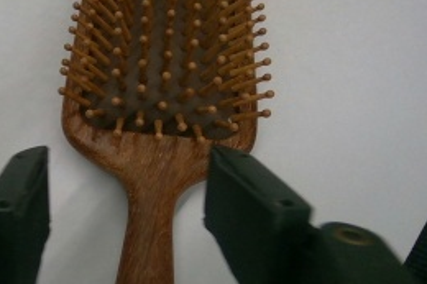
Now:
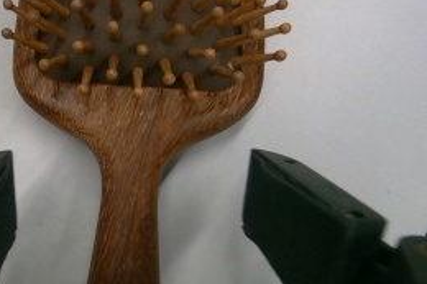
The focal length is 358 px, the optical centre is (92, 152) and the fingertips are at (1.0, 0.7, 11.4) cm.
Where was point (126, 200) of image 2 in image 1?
[148, 221]
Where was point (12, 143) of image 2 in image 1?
[54, 175]
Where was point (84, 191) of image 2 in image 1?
[112, 216]
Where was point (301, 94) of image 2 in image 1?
[290, 146]
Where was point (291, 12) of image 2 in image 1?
[280, 83]
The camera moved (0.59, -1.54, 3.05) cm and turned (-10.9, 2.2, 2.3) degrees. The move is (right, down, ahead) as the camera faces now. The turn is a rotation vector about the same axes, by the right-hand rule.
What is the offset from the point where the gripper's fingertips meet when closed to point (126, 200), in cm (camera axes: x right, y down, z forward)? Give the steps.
Match in image 1: (148, 221)
Lens distortion: small
Without the rotation = (148, 221) rotated by (10.9, -2.2, -2.3) degrees = (134, 150)
Parallax in y = 150 - 200 = -50 px
Pixels from centre = 150 - 152 = -2 px
Depth = (focal length * move down - pixels from centre * move ahead) / parallax = (358 * (-1.54) - (-2) * 3.05) / (-50) = (-551.32 - (-6.1)) / (-50) = -545.22 / (-50) = 10.9 cm
Right of the camera = (x - centre x) * depth / focal length = (126 - 92) * 10.9 / 358 = 1.0 cm
Down from the camera = (y - centre y) * depth / focal length = (200 - 152) * 10.9 / 358 = 1.5 cm
From the fingertips = (right, down, depth) - fingertips = (1.0, 1.5, 10.9) - (1.0, 0.7, 11.4) = (0.0, 0.8, -0.5) cm
Is that point where the fingertips would close? yes
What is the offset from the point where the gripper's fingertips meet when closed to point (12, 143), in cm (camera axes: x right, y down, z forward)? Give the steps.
Match in image 1: (54, 175)
Lens distortion: small
Without the rotation = (54, 175) rotated by (10.9, -2.2, -2.3) degrees = (39, 108)
Parallax in y = 108 - 143 = -35 px
Pixels from centre = 108 - 152 = -44 px
Depth = (focal length * move down - pixels from centre * move ahead) / parallax = (358 * (-1.54) - (-44) * 3.05) / (-35) = (-551.32 - (-134.2)) / (-35) = -417.12 / (-35) = 11.9 cm
Right of the camera = (x - centre x) * depth / focal length = (12 - 92) * 11.9 / 358 = -2.7 cm
Down from the camera = (y - centre y) * depth / focal length = (143 - 152) * 11.9 / 358 = -0.3 cm
From the fingertips = (right, down, depth) - fingertips = (-2.7, -0.3, 11.9) - (1.0, 0.7, 11.4) = (-3.7, -1.0, 0.5) cm
Is that point where the fingertips would close? maybe
